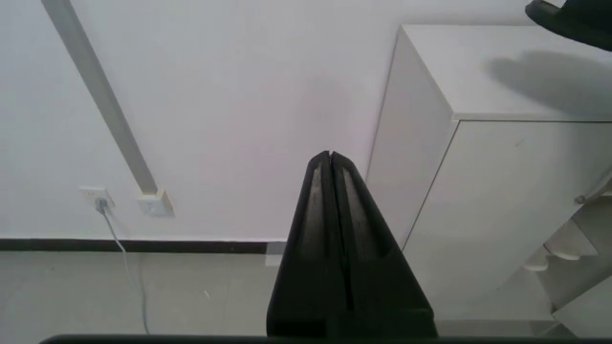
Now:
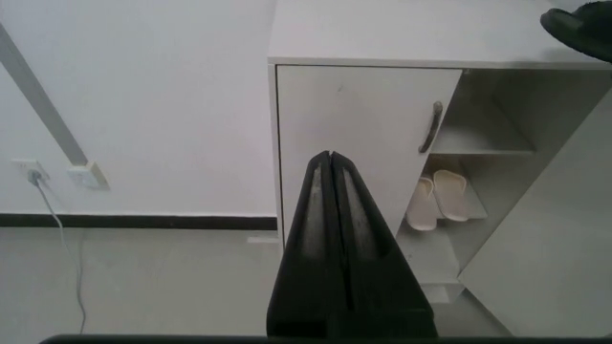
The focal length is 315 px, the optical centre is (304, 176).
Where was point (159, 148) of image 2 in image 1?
[235, 177]
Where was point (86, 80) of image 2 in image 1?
[172, 111]
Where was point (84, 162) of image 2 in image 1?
[154, 191]
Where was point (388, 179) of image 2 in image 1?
[528, 227]
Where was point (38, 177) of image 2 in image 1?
[105, 204]
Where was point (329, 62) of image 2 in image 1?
[521, 118]
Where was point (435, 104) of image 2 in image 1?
out of view
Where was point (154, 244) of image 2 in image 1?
[216, 270]
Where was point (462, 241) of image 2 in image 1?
[556, 274]
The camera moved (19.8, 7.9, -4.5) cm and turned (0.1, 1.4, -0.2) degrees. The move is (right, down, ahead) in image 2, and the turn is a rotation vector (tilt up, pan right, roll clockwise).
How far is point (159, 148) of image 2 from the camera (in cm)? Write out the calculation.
Same point in image 1: (235, 177)
Lens distortion: small
Without the rotation = (235, 177) rotated by (-0.1, -1.4, 0.2) degrees = (227, 177)
Disparity in x = 227 - 159 = 68 px
Pixels from centre = 227 - 304 = -77 px
Depth = (focal length * move right - pixels from centre * move ahead) / disparity = (315 * 19.8 - (-77) * (-4.5)) / 68 = (6237 - 346.5) / 68 = 5890.5 / 68 = 86.6 cm
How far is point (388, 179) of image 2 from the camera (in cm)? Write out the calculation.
Same point in image 1: (528, 227)
Lens distortion: small
Without the rotation = (528, 227) rotated by (-0.1, -1.4, 0.2) degrees = (516, 227)
Disparity in x = 516 - 388 = 128 px
Pixels from centre = 516 - 304 = 212 px
Depth = (focal length * move right - pixels from centre * move ahead) / disparity = (315 * 19.8 - 212 * (-4.5)) / 128 = (6237 - (-954)) / 128 = 7191 / 128 = 56.2 cm
